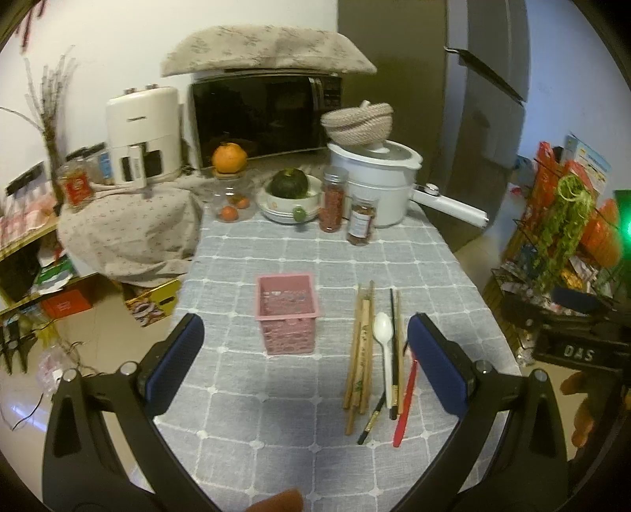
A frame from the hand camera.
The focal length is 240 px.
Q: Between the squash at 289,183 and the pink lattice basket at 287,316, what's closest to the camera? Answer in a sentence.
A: Comparing the squash at 289,183 with the pink lattice basket at 287,316, the nearer to the camera is the pink lattice basket.
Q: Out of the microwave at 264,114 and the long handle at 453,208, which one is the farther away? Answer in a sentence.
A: Ranking the microwave at 264,114 and the long handle at 453,208 by depth, the farther comes out as the microwave.
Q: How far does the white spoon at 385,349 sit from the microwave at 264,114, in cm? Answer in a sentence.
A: Going straight from the microwave at 264,114 to the white spoon at 385,349 covers 61.5 cm.
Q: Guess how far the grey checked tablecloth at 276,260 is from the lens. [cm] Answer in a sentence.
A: The grey checked tablecloth at 276,260 lies at roughly 49.2 cm from the camera.
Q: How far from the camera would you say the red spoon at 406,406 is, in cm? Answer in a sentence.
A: The red spoon at 406,406 is at a depth of 25.6 cm.
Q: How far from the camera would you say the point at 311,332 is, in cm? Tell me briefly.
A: The point at 311,332 is at a depth of 29.9 cm.
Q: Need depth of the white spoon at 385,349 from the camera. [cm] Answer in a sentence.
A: From the lens, the white spoon at 385,349 is about 33.5 cm away.
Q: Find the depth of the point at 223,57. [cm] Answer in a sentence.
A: The distance from the camera to the point at 223,57 is 41.4 cm.
